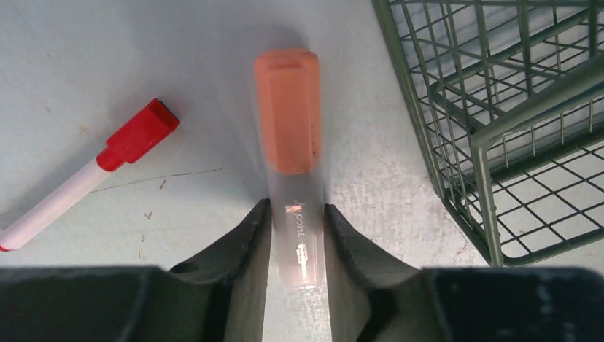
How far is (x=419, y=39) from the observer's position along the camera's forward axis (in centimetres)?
11.5

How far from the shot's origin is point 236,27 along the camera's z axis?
0.366 feet

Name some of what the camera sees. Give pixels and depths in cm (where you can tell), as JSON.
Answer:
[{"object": "orange-capped highlighter", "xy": [287, 119], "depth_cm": 11.0}, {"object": "wire basket", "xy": [488, 141]}, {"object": "red marker", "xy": [87, 174], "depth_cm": 12.6}]

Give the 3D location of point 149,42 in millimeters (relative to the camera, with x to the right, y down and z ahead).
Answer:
(-55, -46, 112)

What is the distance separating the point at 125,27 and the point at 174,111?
0.033m

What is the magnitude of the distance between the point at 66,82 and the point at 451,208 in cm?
16.7

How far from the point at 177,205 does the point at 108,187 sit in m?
0.030

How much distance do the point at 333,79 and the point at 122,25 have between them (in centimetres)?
7.8

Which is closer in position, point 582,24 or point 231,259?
point 231,259

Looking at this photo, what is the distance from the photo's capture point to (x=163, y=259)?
16.2 cm

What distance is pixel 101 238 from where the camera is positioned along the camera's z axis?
0.500 ft

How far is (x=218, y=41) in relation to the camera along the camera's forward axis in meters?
0.113

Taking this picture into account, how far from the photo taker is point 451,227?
0.551 ft

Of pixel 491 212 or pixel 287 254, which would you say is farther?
pixel 287 254

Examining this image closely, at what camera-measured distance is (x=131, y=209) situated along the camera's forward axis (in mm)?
146

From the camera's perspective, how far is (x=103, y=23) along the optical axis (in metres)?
0.108

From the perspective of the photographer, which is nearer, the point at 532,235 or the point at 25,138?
the point at 25,138

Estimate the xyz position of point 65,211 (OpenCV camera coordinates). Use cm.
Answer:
(-11.0, 1.9, 14.4)
